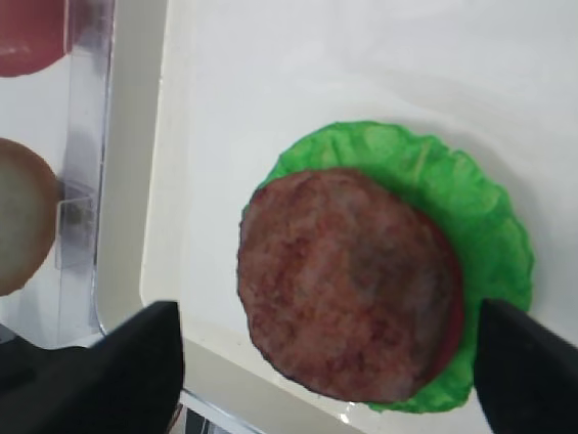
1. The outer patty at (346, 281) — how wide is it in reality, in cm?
7.9cm
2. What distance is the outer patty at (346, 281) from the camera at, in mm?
163mm
